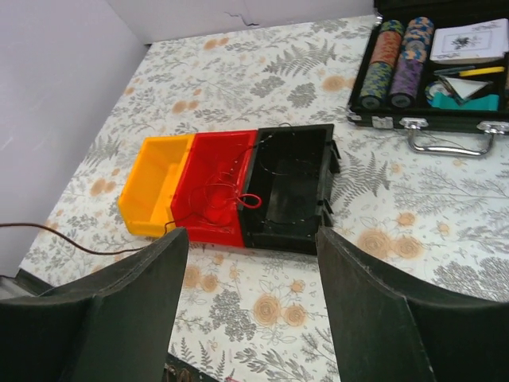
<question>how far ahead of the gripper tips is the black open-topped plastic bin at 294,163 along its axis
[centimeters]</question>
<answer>~29.2 cm.</answer>
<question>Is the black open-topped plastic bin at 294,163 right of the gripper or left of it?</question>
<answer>Right.</answer>
